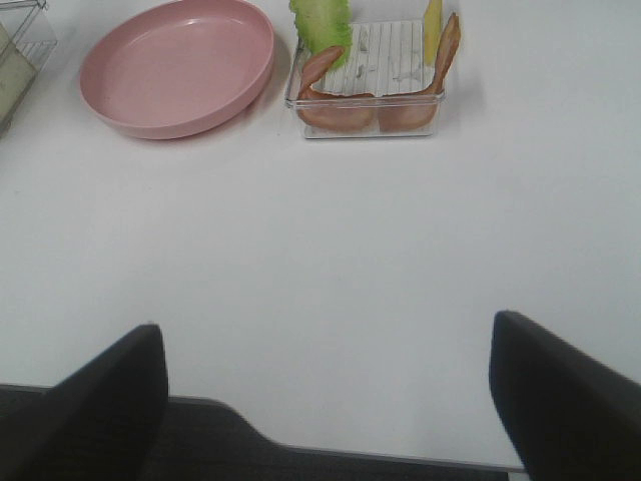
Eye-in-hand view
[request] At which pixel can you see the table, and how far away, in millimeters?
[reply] [331, 251], 382 millimeters
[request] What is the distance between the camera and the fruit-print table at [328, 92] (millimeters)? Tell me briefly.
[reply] This photo doesn't show any fruit-print table.
